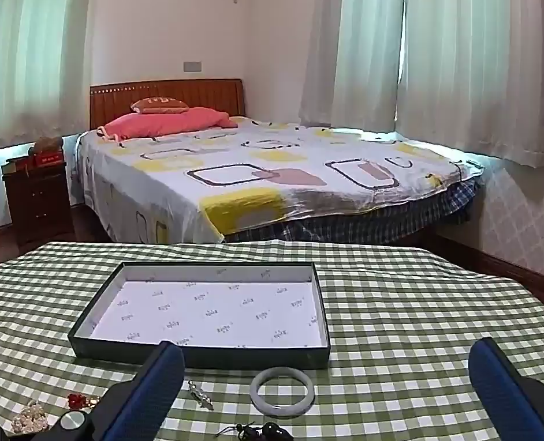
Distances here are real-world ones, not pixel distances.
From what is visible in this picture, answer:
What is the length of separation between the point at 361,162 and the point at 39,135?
2.172 meters

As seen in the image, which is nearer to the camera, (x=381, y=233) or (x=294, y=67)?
(x=381, y=233)

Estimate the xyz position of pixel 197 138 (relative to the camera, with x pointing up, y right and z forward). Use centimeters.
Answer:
(46.0, -42.1, 191.7)

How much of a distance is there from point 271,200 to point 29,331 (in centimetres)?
59.9

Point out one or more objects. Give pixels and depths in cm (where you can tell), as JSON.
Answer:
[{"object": "dark pendant", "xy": [271, 438], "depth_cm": 27.9}, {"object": "silver pin", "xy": [200, 395], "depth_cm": 33.2}, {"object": "bed", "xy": [276, 180], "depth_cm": 95.8}, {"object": "shallow dark green box", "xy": [204, 353], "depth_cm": 37.1}, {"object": "pale jade bangle", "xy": [282, 392]}]

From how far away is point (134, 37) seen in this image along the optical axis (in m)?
2.370

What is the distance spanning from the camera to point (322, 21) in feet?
6.758

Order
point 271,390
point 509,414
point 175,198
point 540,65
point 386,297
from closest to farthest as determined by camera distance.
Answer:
point 509,414 → point 271,390 → point 386,297 → point 175,198 → point 540,65

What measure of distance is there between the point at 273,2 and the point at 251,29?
0.350 metres

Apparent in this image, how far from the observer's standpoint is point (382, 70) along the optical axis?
181.1 centimetres

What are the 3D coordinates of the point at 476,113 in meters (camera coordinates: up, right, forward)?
(0.532, 0.949, 1.425)

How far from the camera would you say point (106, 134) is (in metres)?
2.137

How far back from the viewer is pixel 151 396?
0.284 feet

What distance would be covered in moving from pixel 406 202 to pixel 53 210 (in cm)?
210.5

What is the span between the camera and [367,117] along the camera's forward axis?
6.382 ft

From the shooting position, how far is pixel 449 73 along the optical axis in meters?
1.501

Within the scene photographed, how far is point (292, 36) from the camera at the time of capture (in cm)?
246.6

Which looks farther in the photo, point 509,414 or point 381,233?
point 381,233
